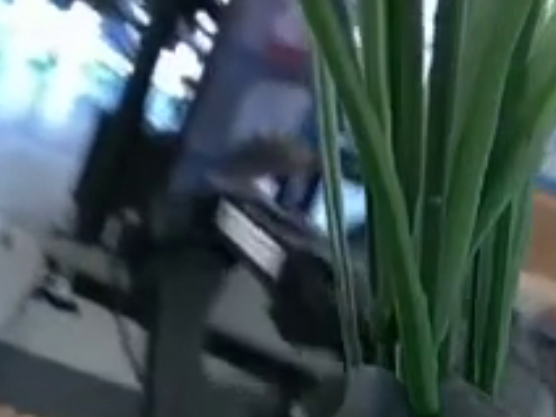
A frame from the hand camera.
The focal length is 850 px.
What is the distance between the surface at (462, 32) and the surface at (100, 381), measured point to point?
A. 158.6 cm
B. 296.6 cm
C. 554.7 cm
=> B. 296.6 cm
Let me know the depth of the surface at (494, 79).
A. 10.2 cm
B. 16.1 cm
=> A. 10.2 cm
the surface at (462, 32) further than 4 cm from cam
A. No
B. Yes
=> B. Yes
